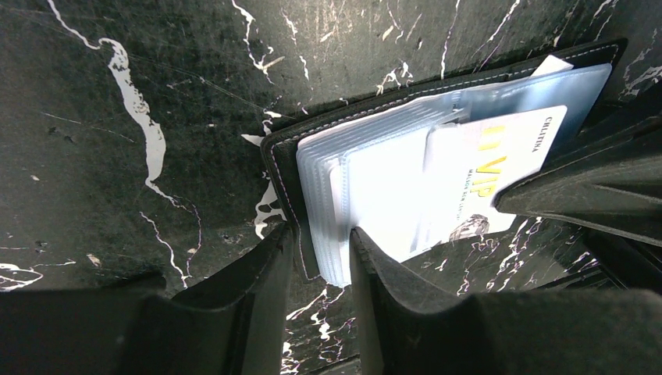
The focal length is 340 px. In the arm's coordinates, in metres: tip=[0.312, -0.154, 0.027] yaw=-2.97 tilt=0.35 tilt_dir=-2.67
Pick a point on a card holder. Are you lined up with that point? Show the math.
Card holder: at (600, 52)
Where the gripper would land: (319, 230)
Gap right in the image ≈ 0.126 m
Gap up in the image ≈ 0.061 m
Image right, in the arm's axes = (cos(yaw), sin(yaw)) = (cos(-2.97), sin(-2.97)) = (-0.985, -0.171)
Image up, in the arm's axes = (-sin(yaw), cos(yaw)) = (0.171, -0.985)
Move = gap right * image right + gap up * image up = 0.126 * (-0.985, -0.171) + 0.061 * (0.171, -0.985) = (-0.114, -0.082) m
New position = tip + move = (0.312, -0.154) + (-0.114, -0.082) = (0.198, -0.236) m
Distance to move = sqrt((-0.114)^2 + (-0.082)^2) = 0.140 m
Lined up (within 0.02 m)? 0.140 >= 0.02, so no
